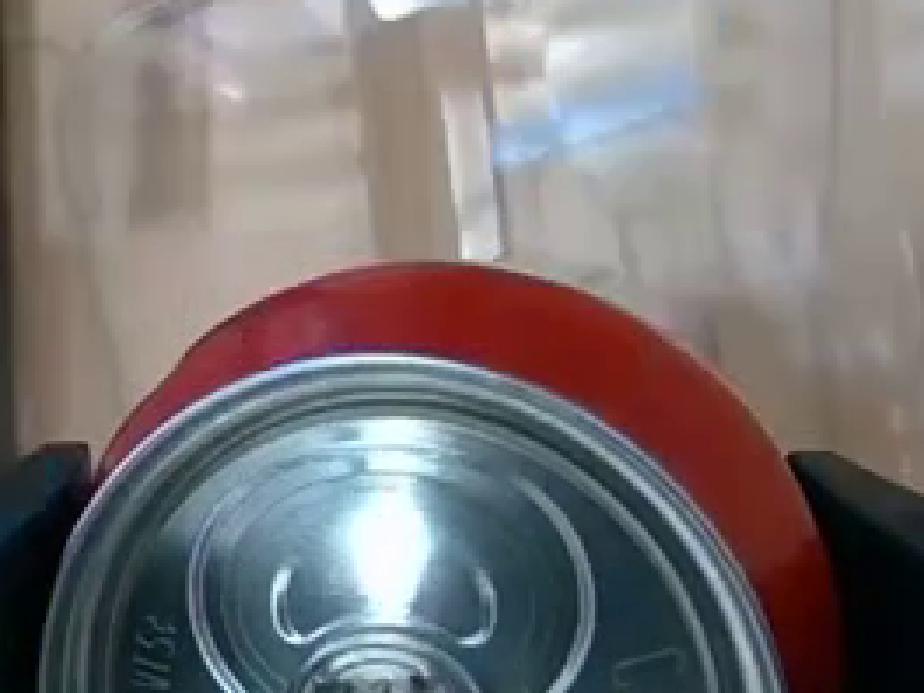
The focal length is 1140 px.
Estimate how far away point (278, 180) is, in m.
0.240
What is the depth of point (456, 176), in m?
0.228
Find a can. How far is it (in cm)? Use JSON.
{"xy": [439, 673], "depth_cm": 8.0}
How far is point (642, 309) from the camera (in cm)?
21.6
